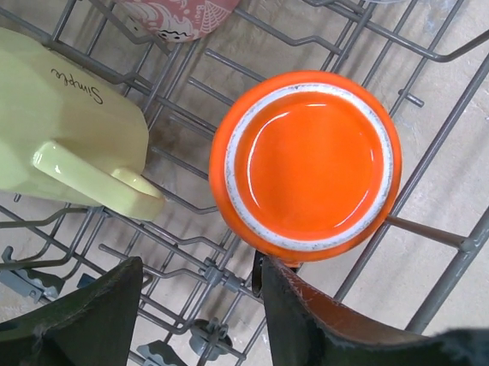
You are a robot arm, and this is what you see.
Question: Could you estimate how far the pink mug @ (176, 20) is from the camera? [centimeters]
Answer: 19.7 centimeters

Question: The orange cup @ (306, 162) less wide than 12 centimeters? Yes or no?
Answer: yes

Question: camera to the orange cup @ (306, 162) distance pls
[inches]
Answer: 5.6 inches

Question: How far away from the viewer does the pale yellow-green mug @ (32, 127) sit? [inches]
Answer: 5.6 inches

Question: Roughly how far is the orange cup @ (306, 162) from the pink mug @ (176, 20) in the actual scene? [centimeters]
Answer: 12.5 centimeters

